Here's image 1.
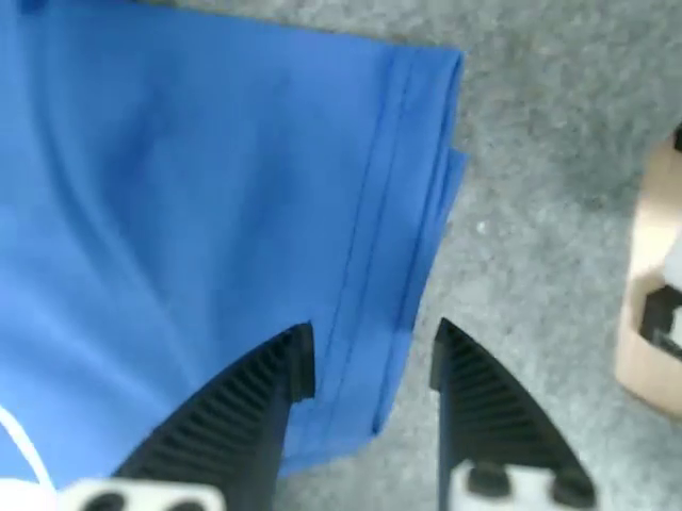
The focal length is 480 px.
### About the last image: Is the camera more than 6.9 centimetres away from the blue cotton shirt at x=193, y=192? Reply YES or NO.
YES.

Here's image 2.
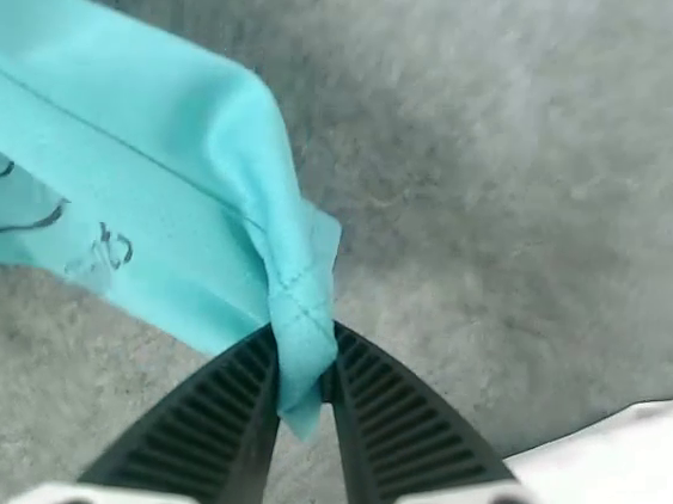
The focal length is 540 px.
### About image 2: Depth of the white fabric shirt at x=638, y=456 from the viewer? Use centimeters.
28.7 centimetres.

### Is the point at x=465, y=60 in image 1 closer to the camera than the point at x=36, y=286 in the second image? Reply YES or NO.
YES.

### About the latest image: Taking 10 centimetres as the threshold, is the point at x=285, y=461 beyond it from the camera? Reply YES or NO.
YES.

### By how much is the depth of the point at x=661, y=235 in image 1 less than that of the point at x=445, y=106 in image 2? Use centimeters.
13.7 centimetres.

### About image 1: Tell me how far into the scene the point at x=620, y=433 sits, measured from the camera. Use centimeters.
15.2 centimetres.

